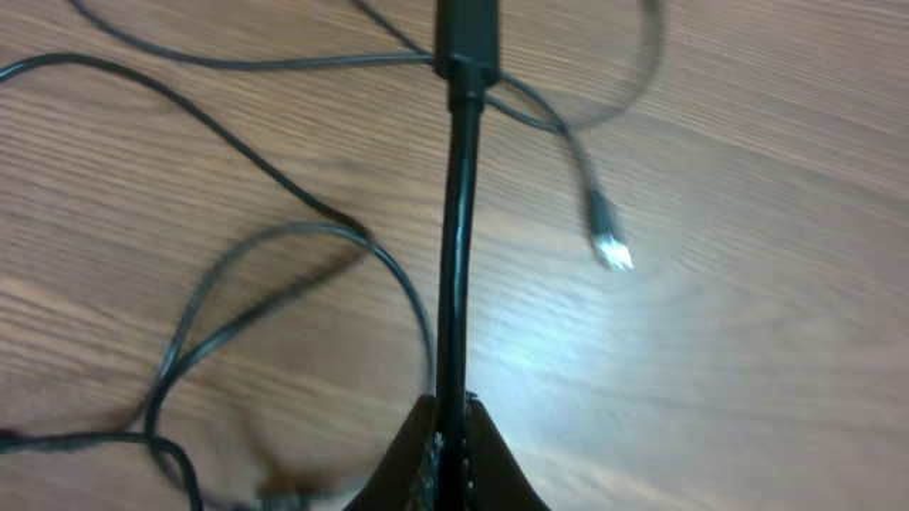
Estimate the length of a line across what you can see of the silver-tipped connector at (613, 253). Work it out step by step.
Actual size ≈ 2.7 cm
Endpoints: (598, 238), (629, 269)
Size in pixels = √((629 - 598)² + (269 - 238)²) = 44 px
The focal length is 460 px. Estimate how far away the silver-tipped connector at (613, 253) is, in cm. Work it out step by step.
Distance = focal length · actual size / size in pixels = 460 · 2.7 / 44 = 28.2 cm
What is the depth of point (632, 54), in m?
0.296
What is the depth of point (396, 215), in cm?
27.0
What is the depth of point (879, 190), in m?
0.295
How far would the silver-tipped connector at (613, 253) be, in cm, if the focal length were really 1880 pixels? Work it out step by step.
Distance = focal length · actual size / size in pixels = 1880 · 2.7 / 44 = 115.4 cm
